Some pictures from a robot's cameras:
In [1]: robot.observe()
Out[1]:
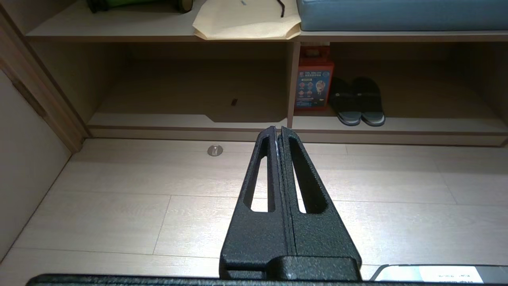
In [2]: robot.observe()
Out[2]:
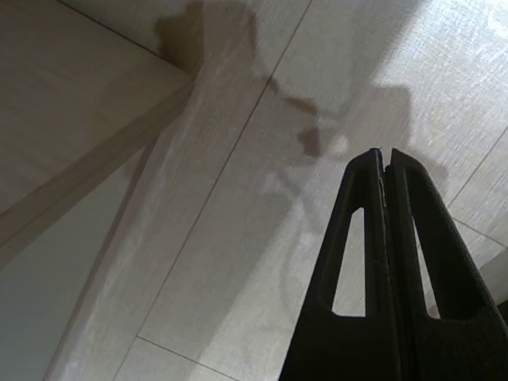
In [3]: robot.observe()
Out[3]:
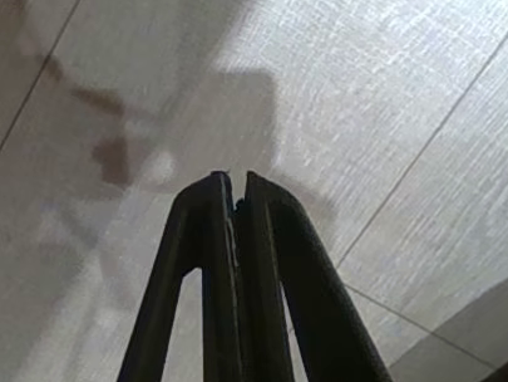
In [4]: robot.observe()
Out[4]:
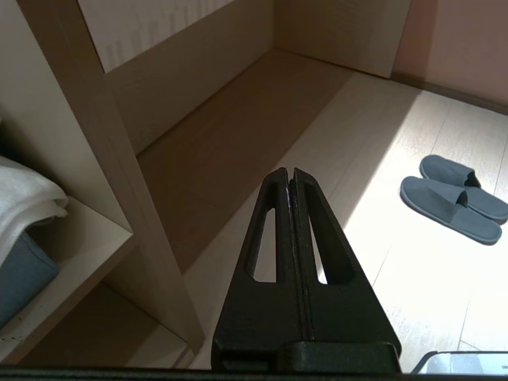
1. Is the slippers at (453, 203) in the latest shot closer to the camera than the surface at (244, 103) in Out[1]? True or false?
True.
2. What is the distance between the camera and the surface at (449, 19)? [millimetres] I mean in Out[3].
About 432 mm.
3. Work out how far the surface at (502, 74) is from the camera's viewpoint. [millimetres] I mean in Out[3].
About 445 mm.
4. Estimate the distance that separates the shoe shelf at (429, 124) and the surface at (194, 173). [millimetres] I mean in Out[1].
About 893 mm.
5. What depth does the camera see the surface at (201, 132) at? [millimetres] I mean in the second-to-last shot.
About 440 mm.
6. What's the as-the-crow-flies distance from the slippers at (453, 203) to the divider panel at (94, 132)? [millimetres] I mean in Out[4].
About 868 mm.
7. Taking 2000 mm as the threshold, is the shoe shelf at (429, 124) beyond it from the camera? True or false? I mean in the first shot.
False.
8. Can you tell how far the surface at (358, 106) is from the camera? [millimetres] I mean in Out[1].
About 1001 mm.
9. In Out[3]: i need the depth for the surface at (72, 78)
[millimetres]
About 423 mm.
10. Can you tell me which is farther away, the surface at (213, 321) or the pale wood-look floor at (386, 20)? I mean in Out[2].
The surface at (213, 321).
